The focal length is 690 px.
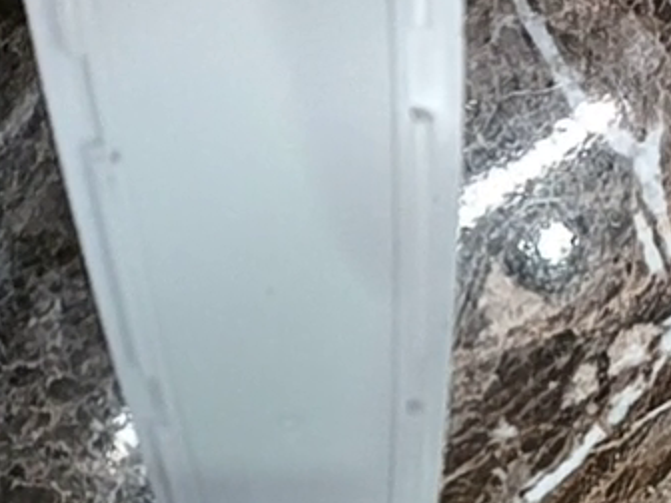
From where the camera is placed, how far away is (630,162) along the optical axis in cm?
12.6

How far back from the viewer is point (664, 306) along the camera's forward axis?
139mm

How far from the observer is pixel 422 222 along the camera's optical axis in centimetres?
5.0

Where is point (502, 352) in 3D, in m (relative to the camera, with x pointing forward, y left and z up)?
(0.134, -0.034, -0.020)

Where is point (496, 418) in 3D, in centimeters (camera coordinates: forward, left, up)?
(13.9, -3.4, -3.4)

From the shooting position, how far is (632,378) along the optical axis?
143mm

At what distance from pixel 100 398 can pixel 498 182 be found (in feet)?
0.274

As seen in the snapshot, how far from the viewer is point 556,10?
11.4 cm

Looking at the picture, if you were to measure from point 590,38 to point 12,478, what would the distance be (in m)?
0.141

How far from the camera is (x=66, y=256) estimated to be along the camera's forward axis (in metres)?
0.111

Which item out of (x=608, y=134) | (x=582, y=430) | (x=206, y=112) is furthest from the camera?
(x=582, y=430)

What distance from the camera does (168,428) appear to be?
58 mm

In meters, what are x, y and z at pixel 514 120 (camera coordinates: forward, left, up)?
(0.119, -0.032, 0.024)

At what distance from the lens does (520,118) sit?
0.392 feet

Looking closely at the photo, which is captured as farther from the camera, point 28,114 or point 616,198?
point 616,198

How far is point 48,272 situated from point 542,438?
0.108 metres

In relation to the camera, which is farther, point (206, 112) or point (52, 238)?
point (52, 238)

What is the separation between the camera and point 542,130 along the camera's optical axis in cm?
12.1

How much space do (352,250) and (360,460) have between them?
0.072 ft

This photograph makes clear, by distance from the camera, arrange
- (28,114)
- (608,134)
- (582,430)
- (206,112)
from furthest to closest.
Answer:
(582,430)
(608,134)
(28,114)
(206,112)

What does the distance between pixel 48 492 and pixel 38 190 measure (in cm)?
6.3

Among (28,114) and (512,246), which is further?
(512,246)

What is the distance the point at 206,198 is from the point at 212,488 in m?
0.030
